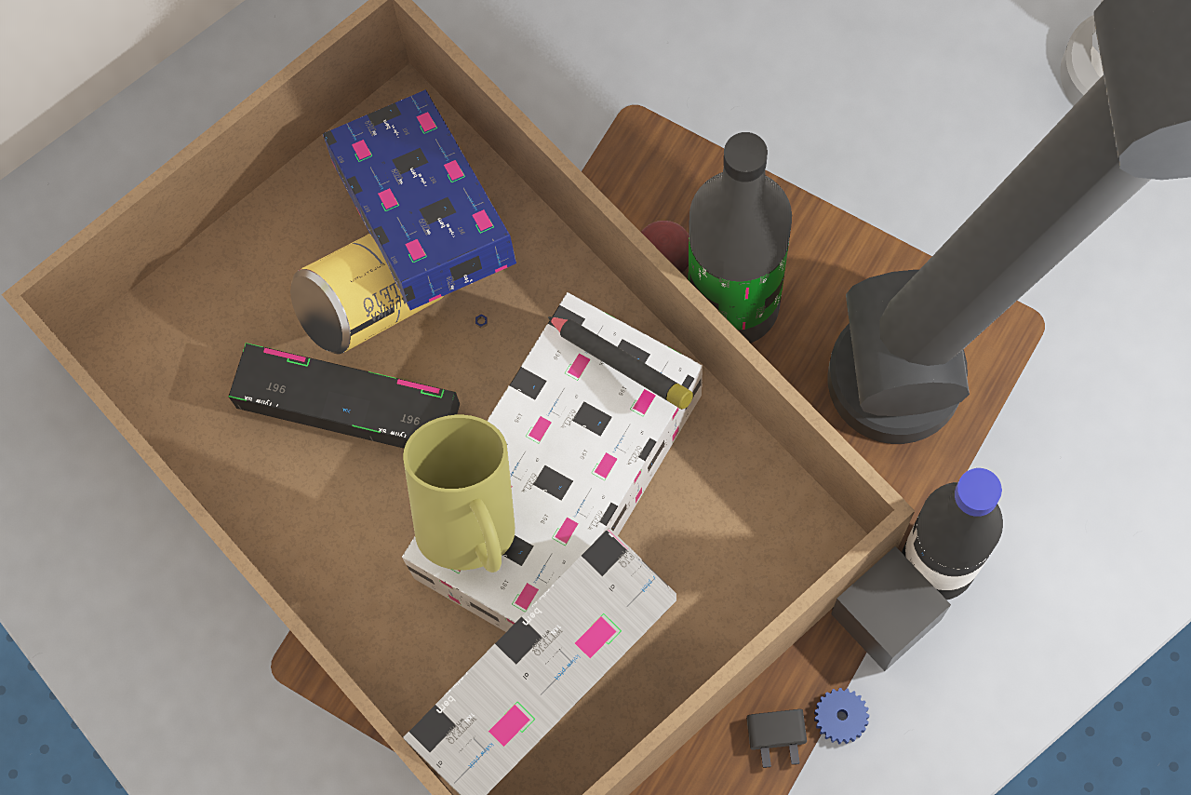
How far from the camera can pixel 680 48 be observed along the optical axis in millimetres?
1747

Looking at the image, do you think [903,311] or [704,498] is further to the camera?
[704,498]

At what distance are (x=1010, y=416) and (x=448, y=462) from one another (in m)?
0.46

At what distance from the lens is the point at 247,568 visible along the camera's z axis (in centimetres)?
150.0

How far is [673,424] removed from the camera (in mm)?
1589

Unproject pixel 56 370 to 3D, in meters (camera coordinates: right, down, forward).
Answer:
(-0.448, -0.022, 1.681)

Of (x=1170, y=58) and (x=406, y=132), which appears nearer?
(x=1170, y=58)

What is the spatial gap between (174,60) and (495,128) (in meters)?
0.31

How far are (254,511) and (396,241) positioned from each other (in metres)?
0.25

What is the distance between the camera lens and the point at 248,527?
5.348 ft

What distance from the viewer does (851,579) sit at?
1.54 metres

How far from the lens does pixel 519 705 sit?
144.7 cm

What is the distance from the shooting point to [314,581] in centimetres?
161.5

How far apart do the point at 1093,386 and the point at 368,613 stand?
2.012 feet

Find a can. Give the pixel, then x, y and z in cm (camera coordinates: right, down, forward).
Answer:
(348, 297), at (-19.3, -7.8, 157.6)

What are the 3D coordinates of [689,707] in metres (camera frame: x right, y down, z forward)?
(0.068, 0.223, 1.456)

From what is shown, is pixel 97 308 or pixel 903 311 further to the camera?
pixel 97 308

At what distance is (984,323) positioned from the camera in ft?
4.70

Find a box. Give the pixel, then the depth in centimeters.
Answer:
(420,199), 159.5 centimeters
